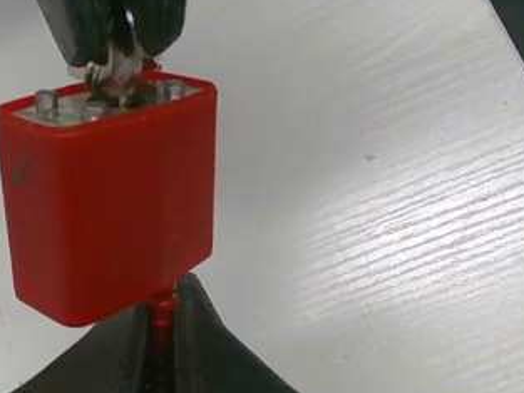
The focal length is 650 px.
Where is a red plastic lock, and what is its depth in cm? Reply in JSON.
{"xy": [111, 193], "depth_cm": 8.8}
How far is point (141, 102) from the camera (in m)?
0.09
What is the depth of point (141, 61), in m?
0.09
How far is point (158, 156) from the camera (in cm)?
9.2
